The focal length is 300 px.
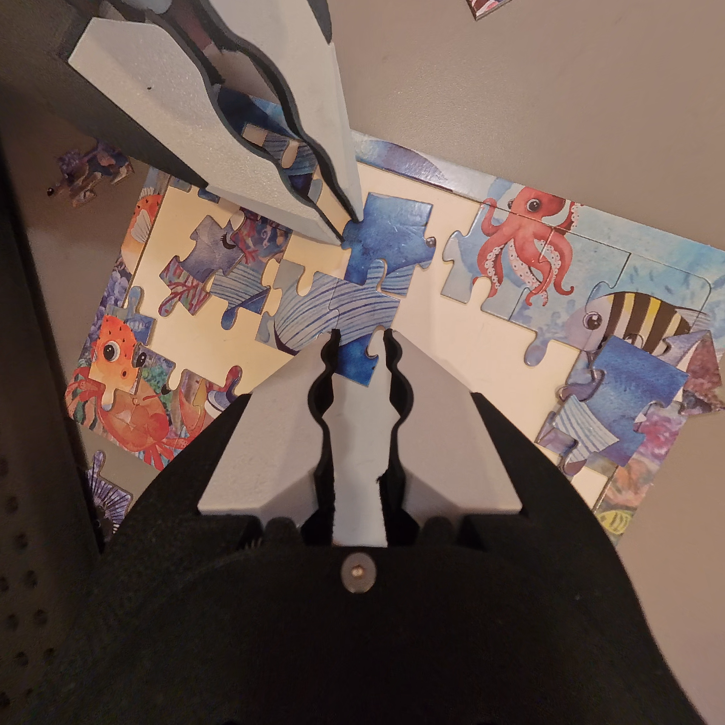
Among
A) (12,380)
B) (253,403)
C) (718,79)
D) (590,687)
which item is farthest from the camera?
(12,380)

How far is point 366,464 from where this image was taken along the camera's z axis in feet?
0.517

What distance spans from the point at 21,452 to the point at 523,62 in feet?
1.097

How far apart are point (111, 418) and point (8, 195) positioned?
0.165 metres

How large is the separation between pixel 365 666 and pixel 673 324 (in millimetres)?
174

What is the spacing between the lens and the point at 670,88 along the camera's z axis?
13.2cm

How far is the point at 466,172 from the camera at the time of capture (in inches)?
5.85

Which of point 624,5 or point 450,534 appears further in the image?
point 624,5

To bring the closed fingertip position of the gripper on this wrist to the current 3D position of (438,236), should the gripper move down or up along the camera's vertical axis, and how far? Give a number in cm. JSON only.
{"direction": "up", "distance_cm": 4.8}

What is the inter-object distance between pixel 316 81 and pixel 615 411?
0.178 m

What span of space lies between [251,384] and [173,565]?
12.2 cm

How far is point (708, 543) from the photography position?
130 mm

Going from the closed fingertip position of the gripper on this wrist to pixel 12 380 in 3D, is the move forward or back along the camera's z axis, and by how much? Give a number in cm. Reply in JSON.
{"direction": "forward", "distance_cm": 2.5}

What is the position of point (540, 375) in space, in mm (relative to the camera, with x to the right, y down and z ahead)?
(84, 6, 143)

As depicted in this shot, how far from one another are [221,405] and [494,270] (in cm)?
16.1

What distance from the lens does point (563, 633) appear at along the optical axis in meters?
0.043

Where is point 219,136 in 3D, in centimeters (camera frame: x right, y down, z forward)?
(-4.8, -7.7, 10.3)

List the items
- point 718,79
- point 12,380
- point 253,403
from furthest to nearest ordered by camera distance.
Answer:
1. point 12,380
2. point 718,79
3. point 253,403

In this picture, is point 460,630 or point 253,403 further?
point 253,403

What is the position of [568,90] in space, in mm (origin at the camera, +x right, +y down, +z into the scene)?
(95, -125, 140)

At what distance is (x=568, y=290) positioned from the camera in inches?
5.52

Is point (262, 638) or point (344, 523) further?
point (344, 523)

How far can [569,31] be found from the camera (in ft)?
0.459

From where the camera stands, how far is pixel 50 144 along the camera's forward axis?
0.194m

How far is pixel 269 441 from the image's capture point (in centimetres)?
7.7

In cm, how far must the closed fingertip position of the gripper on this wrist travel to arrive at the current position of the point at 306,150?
10.3

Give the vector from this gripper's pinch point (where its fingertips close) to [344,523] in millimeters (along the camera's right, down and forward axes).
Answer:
(-10, 99, 7)
